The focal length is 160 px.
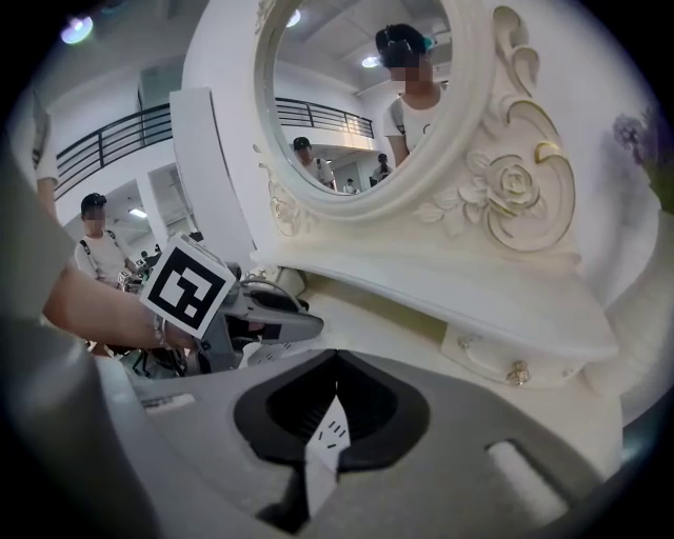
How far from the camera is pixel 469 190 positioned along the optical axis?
0.508 feet

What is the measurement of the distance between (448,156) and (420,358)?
254mm

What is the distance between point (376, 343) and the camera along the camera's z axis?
0.708 feet

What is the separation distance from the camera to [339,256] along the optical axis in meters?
0.29

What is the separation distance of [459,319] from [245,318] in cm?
19.7

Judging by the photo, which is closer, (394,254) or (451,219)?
(451,219)

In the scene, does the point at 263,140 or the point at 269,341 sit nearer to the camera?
the point at 269,341

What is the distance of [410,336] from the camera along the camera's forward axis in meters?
0.21

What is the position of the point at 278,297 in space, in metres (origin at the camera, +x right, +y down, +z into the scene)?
(-0.089, 0.042, 0.225)

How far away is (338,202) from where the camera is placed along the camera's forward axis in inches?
11.54

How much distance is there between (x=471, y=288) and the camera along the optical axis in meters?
0.14

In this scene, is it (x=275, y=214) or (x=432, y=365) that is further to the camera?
(x=275, y=214)

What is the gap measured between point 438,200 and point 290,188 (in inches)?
13.20

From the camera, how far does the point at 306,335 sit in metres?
0.19

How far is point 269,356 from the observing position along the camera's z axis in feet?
0.66

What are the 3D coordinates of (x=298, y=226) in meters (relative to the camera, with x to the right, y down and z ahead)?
(-0.117, -0.123, 0.447)

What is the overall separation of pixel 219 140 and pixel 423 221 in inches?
45.61

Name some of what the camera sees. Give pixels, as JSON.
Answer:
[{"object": "power strip", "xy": [324, 447]}, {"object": "drawer knob", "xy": [516, 372]}]
